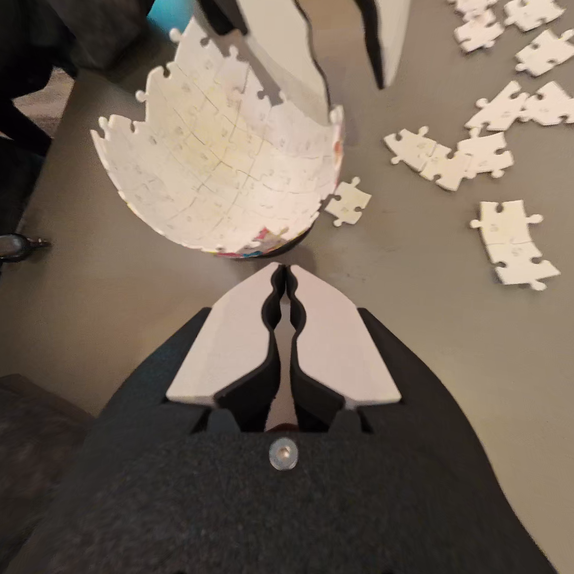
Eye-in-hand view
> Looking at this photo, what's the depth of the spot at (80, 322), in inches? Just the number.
9.1
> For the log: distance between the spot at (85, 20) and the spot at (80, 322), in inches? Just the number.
11.8
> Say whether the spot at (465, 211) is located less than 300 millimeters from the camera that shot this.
Yes.
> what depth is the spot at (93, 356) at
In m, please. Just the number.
0.220
